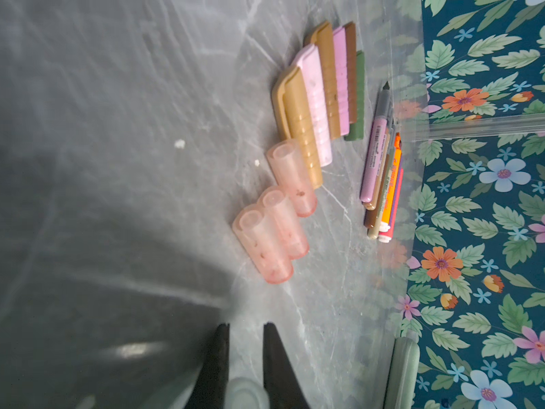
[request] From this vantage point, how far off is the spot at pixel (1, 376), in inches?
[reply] 1.7 in.
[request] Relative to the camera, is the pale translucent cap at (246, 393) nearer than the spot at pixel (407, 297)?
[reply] Yes.
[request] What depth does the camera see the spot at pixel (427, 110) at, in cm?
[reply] 64.1 cm.
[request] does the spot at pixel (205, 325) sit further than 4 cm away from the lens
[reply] Yes.
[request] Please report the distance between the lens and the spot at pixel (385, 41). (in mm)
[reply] 259 mm.
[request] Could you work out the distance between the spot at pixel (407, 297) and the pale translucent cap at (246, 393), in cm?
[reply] 78.3 cm.
